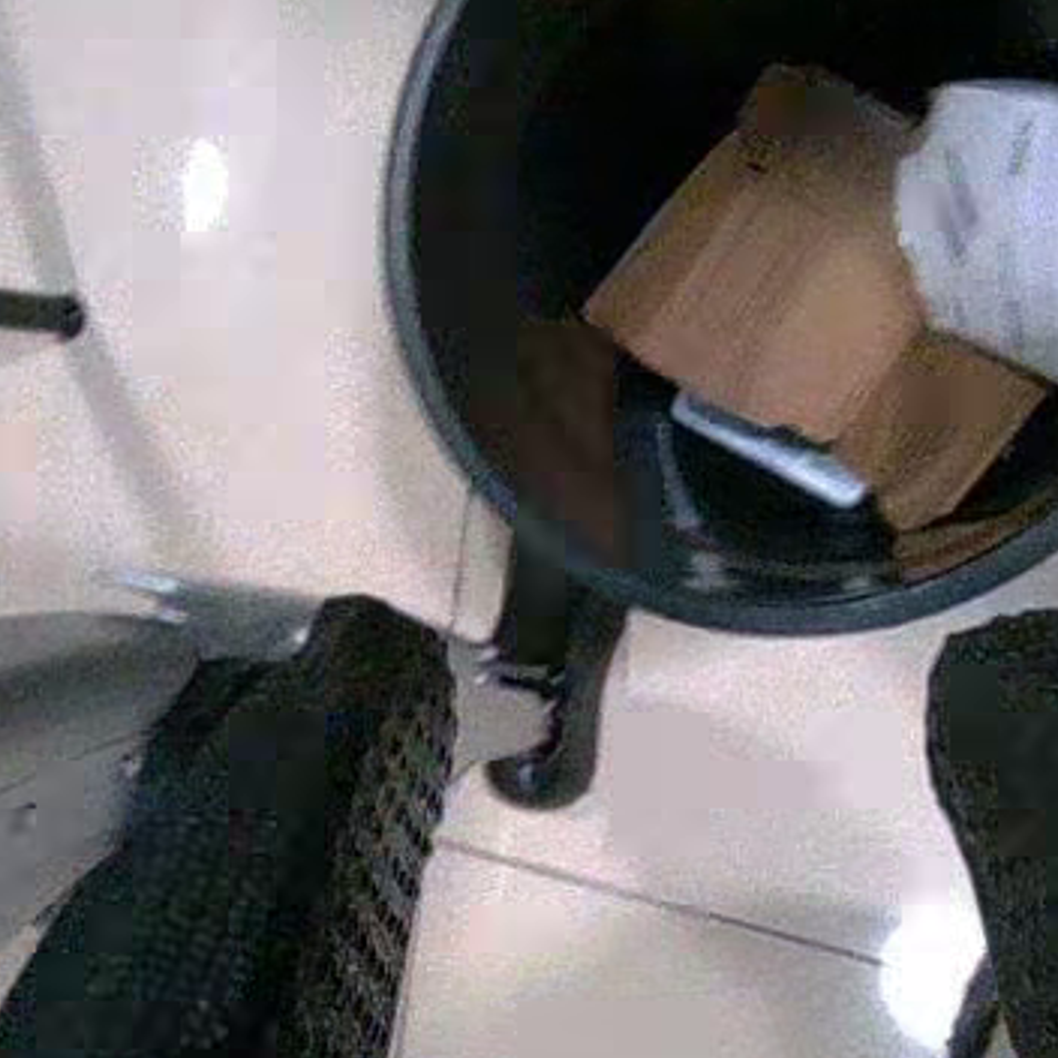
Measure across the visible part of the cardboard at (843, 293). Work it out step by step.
Actual size ≈ 18.2 cm
Edges: (692, 177), (1018, 428)
Size in the image = sqrt((1018 - 692)^2 + (428 - 177)^2) = 411 px
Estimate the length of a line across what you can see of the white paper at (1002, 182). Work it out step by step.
Actual size ≈ 10.4 cm
Edges: (991, 350), (1010, 83)
Size in the image = sqrt((1010 - 991)^2 + (350 - 83)^2) = 268 px
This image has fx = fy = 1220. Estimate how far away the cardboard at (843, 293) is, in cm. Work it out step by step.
Distance from the camera = focal length * actual size / size in the image = 1220 * 18.2 / 411 = 54.0 cm
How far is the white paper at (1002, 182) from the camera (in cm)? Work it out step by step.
Distance from the camera = focal length * actual size / size in the image = 1220 * 10.4 / 268 = 47.3 cm
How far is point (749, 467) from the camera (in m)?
0.571
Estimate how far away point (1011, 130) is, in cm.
46.0
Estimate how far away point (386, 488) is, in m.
0.682
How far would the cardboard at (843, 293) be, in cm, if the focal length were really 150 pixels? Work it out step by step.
Distance from the camera = focal length * actual size / size in the image = 150 * 18.2 / 411 = 6.6 cm
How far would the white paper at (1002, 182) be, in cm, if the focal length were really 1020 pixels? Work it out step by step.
Distance from the camera = focal length * actual size / size in the image = 1020 * 10.4 / 268 = 39.6 cm
